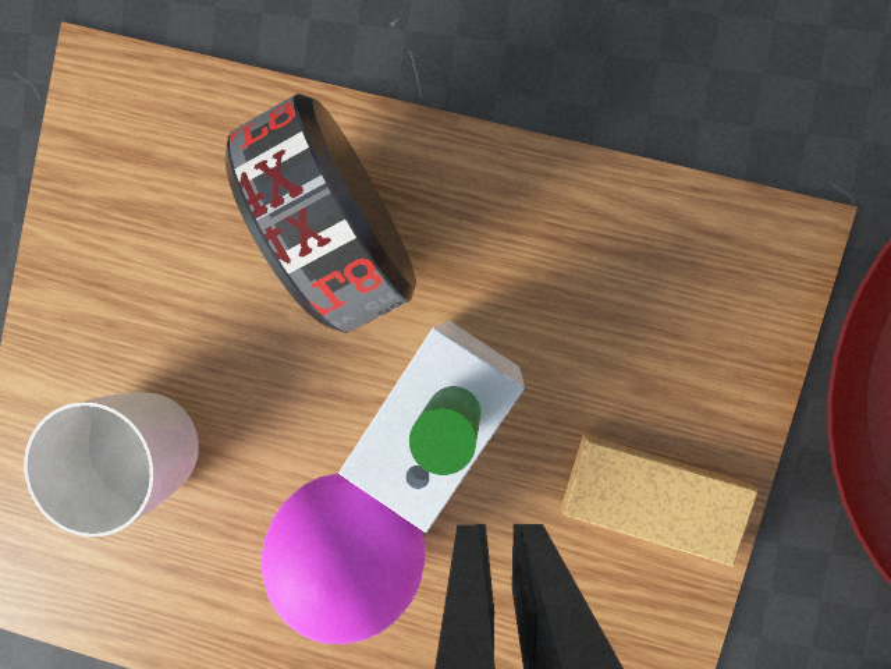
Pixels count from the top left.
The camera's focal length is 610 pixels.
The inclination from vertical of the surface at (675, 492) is 90 deg.
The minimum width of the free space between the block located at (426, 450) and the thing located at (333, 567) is 0.2 in.
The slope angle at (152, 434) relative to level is 90 deg.
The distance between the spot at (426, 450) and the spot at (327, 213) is 3.1 in.
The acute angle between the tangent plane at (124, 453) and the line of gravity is 90 deg.
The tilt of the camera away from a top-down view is 6 deg.
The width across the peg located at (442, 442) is 0.8 in.
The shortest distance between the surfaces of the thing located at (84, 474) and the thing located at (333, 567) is 1.9 in.
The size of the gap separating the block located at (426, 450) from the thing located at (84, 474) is 3.2 in.
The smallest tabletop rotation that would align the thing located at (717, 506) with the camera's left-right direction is 16 deg.
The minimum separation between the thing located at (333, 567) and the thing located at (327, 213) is 2.3 in.
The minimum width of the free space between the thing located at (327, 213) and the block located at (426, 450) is 0.6 in.
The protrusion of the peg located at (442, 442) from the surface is 1.6 in.
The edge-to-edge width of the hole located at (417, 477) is 0.3 in.
